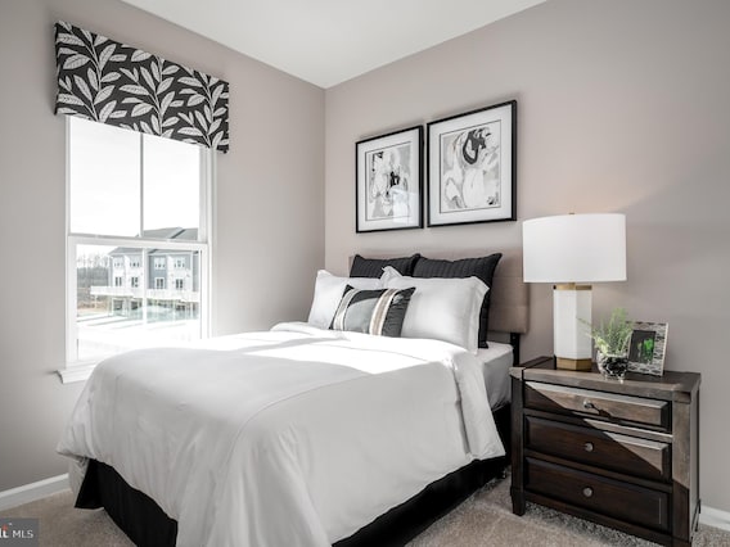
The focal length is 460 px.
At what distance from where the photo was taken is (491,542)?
191cm

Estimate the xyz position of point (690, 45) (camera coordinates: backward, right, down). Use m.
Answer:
(-2.20, 1.55, -1.08)

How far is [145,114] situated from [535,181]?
236 cm

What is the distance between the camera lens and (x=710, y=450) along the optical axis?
216cm

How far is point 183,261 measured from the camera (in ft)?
10.1

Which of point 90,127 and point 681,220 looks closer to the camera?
point 681,220

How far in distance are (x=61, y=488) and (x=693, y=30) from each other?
12.8 ft

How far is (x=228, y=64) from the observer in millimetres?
3250

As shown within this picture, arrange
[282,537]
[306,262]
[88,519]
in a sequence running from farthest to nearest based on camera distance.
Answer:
[306,262]
[88,519]
[282,537]

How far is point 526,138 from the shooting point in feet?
9.08

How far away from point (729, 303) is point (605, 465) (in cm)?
95

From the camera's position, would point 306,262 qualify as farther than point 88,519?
Yes

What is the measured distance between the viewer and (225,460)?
1.27m

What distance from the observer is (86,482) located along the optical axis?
2.06 metres

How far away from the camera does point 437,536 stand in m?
1.95

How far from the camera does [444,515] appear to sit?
2.08 m

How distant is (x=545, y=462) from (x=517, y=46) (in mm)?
2343

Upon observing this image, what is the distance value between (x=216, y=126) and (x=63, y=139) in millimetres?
944

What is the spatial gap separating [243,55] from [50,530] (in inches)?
121

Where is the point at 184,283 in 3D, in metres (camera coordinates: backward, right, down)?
(-3.09, -1.21, 0.07)

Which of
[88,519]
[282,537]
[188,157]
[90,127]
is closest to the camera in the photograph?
[282,537]

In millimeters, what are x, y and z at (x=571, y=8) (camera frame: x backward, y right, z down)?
(-2580, 1151, -1480)
